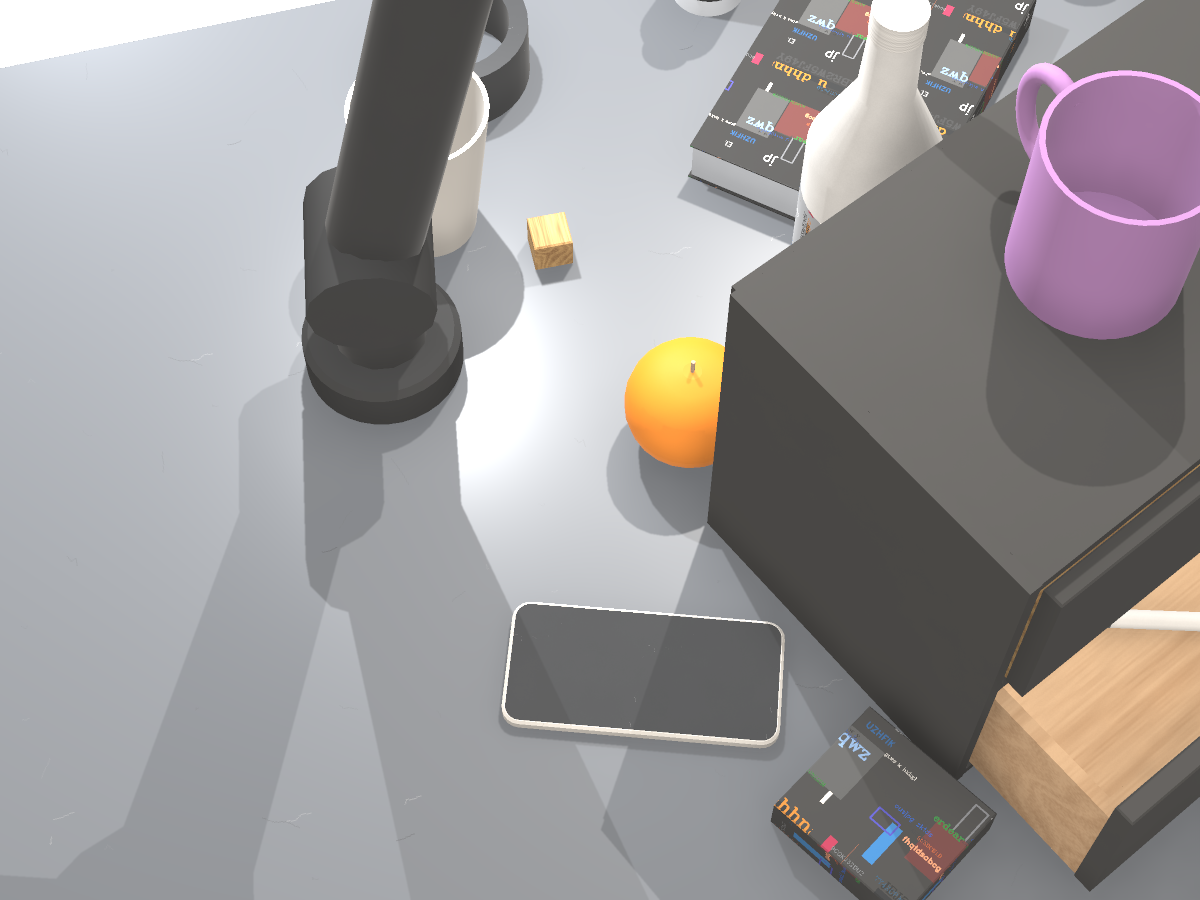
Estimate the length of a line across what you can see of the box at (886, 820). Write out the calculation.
Real size ~ 9.2 cm
Edge pixels: (818, 759), (947, 874)
Size in pixels = sqrt((947 - 818)**2 + (874 - 759)**2) = 173 px
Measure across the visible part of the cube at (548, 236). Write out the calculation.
Real size ~ 3.2 cm
Edge pixels: (545, 215), (554, 265)
Size in pixels = sqrt((554 - 545)**2 + (265 - 215)**2) = 51 px
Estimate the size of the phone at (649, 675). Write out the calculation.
Real size ~ 15.6 cm
Edge pixels: (507, 663), (781, 686)
Size in pixels = sqrt((781 - 507)**2 + (686 - 663)**2) = 275 px
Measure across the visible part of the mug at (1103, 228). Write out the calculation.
Real size ~ 12.9 cm
Edge pixels: (1095, 338), (1115, 71)
Size in pixels = sqrt((1115 - 1095)**2 + (338 - 71)**2) = 268 px
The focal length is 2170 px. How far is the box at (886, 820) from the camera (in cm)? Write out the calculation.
Distance from the camera = focal length * real size / size in pixels = 2170 * 9.2 / 173 = 115.4 cm
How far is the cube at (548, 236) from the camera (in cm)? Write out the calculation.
Distance from the camera = focal length * real size / size in pixels = 2170 * 3.2 / 51 = 136.2 cm
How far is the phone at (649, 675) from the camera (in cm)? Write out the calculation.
Distance from the camera = focal length * real size / size in pixels = 2170 * 15.6 / 275 = 123.1 cm
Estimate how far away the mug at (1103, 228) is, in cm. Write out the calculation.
Distance from the camera = focal length * real size / size in pixels = 2170 * 12.9 / 268 = 104.5 cm
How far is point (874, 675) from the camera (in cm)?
120.8
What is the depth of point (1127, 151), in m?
1.065
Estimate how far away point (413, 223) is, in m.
1.175
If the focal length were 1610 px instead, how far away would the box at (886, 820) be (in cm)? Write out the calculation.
Distance from the camera = focal length * real size / size in pixels = 1610 * 9.2 / 173 = 85.6 cm
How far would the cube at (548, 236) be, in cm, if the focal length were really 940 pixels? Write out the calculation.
Distance from the camera = focal length * real size / size in pixels = 940 * 3.2 / 51 = 59.0 cm
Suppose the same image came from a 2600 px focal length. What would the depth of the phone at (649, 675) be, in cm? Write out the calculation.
Distance from the camera = focal length * real size / size in pixels = 2600 * 15.6 / 275 = 147.5 cm
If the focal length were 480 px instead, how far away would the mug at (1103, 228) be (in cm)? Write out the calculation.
Distance from the camera = focal length * real size / size in pixels = 480 * 12.9 / 268 = 23.1 cm
